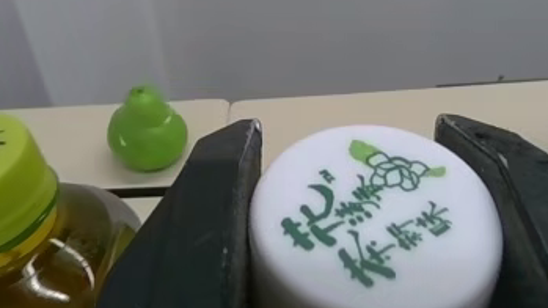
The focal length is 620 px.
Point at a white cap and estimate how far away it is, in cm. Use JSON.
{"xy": [377, 230], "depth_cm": 7.1}
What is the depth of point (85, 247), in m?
0.155
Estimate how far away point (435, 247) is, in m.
0.069
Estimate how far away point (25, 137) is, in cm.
14.2
